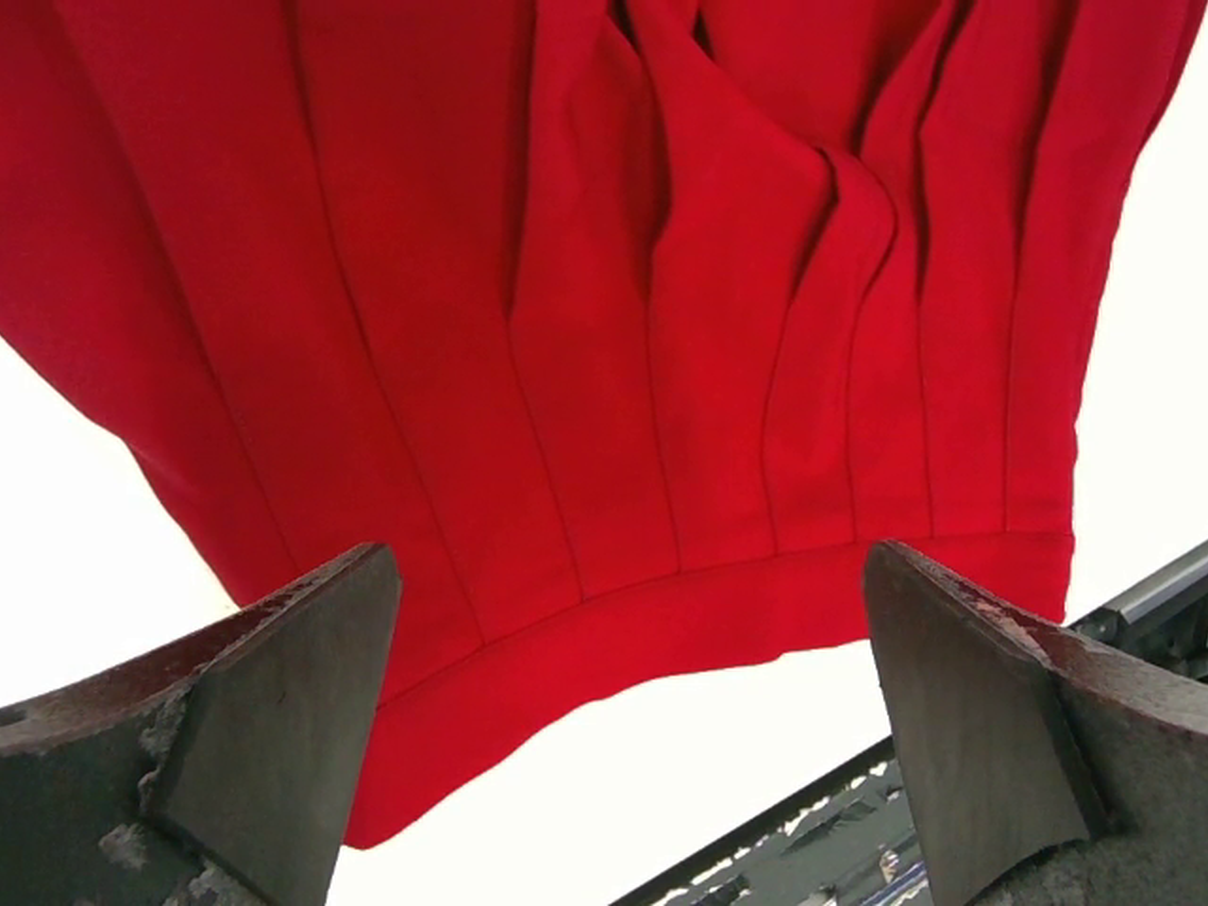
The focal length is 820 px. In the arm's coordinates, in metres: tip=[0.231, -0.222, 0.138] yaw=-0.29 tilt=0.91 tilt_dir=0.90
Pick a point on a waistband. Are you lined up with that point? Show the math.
Waistband: pixel (712, 614)
Going straight down, the gripper lands at: (473, 497)
Error right in the picture ~ 0.091 m
Error up in the picture ~ -0.048 m
Picture right, in the arm's axes = (cos(yaw), sin(yaw)) = (cos(-0.29), sin(-0.29)) = (0.958, -0.286)
Picture up, in the arm's axes = (-sin(yaw), cos(yaw)) = (0.286, 0.958)
Move = error right * picture right + error up * picture up = 0.091 * (0.958, -0.286) + (-0.048) * (0.286, 0.958) = (0.073, -0.072) m
Goal = tip + move = (0.231, -0.222) + (0.073, -0.072) = (0.304, -0.294) m
Length of the move = sqrt(0.073**2 + (-0.072)**2) = 0.103 m
Lined up (within 0.02 m)? 0.103 >= 0.02, so no
